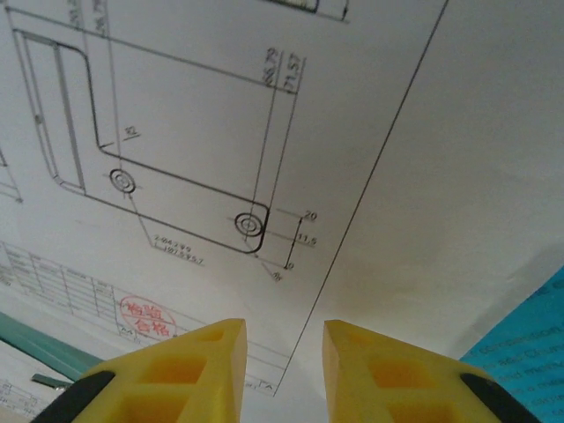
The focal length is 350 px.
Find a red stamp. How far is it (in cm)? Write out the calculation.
Pixel: (147, 317)
Edge pixels: (120, 305), (175, 332)
Apparent span = sqrt((175 - 120)^2 + (332 - 305)^2) = 61 px
Real span: about 2.2 cm
Depth = focal length * real span / apparent span = 350 * 2.2 / 61 = 12.6 cm
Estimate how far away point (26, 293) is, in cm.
13.5
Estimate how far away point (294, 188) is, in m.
0.07
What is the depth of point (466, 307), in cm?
8.5
